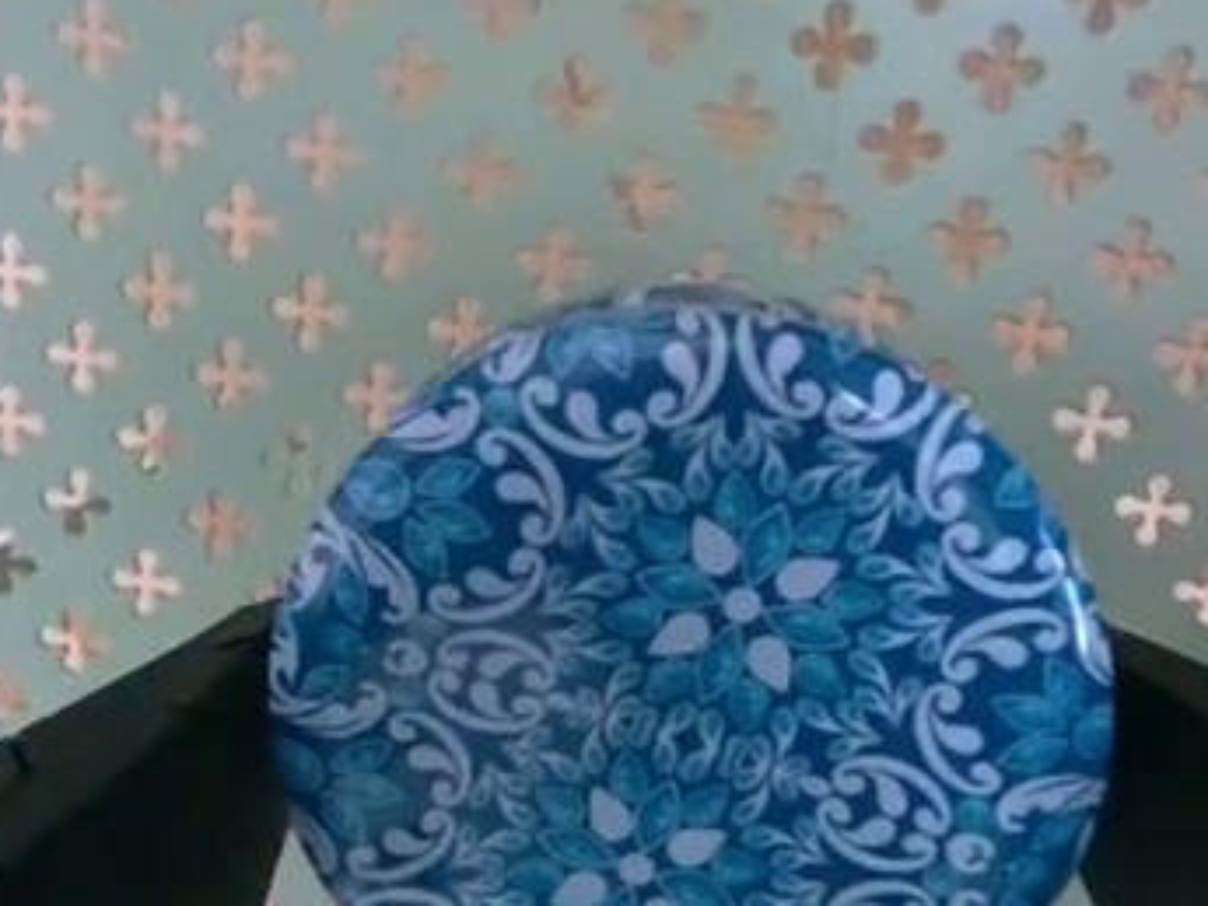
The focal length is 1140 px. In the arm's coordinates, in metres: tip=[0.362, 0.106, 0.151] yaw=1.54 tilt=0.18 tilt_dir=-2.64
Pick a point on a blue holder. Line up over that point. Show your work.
Blue holder: at (695, 673)
Going straight down, the gripper lands at: (672, 649)
Error right in the image: about 0.002 m
Error up in the image: about 0.004 m
Image right, in the arm's axes = (cos(yaw), sin(yaw)) = (cos(1.54), sin(1.54)) = (0.031, 1.000)
Image up, in the arm's axes = (-sin(yaw), cos(yaw)) = (-1.000, 0.031)
Move = error right * image right + error up * image up = 0.002 * (0.031, 1.000) + 0.004 * (-1.000, 0.031) = (-0.004, 0.002) m
Goal = tip + move = (0.362, 0.106) + (-0.004, 0.002) = (0.358, 0.108) m
Length of the move = sqrt((-0.004)^2 + 0.002^2) = 0.004 m
Already lined up (within 0.02 m)? 0.004 < 0.02, so yes
